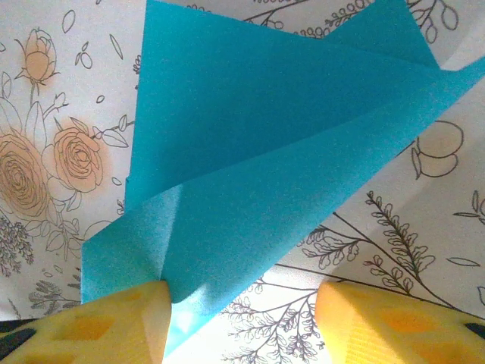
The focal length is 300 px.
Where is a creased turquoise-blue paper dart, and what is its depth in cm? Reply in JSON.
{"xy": [265, 124], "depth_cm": 7.8}
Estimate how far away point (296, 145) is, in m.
0.07
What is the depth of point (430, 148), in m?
0.07
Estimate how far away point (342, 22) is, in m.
0.07
